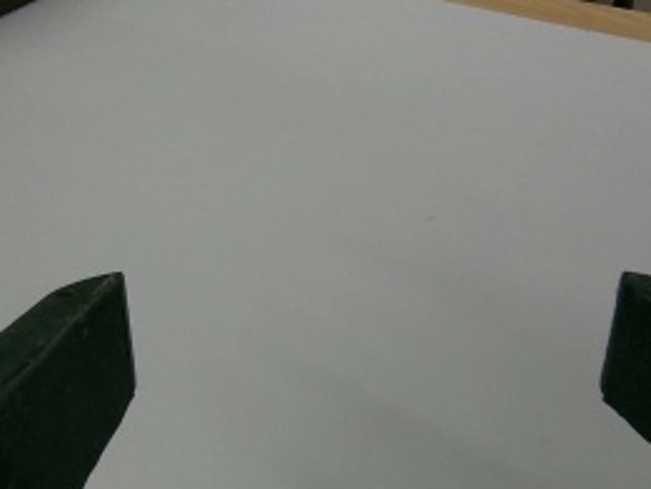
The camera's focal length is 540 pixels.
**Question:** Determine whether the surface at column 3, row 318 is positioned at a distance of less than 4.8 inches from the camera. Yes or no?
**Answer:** No.

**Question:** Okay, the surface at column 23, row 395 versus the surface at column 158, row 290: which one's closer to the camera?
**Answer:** The surface at column 23, row 395.

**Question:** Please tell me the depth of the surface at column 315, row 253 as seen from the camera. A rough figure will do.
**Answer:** Roughly 10 inches.

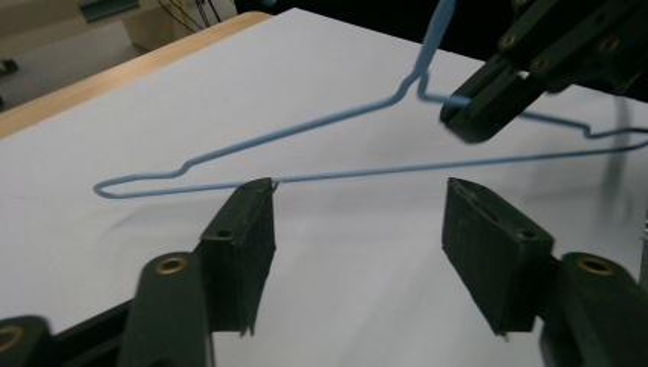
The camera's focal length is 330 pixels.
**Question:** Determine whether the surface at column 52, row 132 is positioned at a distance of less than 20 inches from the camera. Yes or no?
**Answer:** Yes.

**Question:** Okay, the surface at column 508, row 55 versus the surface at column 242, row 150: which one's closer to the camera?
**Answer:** The surface at column 508, row 55.

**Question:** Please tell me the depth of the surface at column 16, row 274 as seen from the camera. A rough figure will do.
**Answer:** Roughly 9 inches.

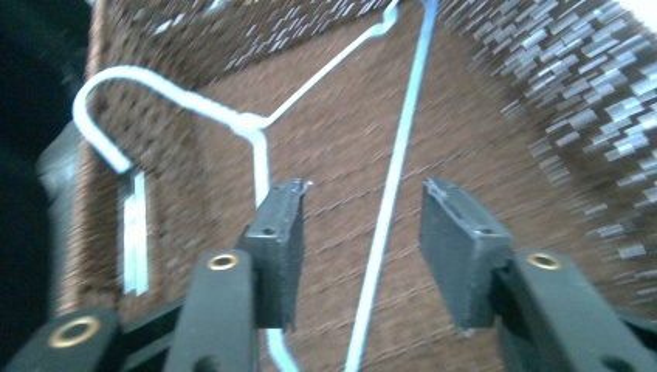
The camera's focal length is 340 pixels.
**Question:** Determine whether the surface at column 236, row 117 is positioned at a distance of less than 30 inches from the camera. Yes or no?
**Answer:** Yes.

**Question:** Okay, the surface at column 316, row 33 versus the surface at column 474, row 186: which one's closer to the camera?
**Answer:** The surface at column 474, row 186.

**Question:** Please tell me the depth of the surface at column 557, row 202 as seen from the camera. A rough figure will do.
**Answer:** Roughly 9 inches.

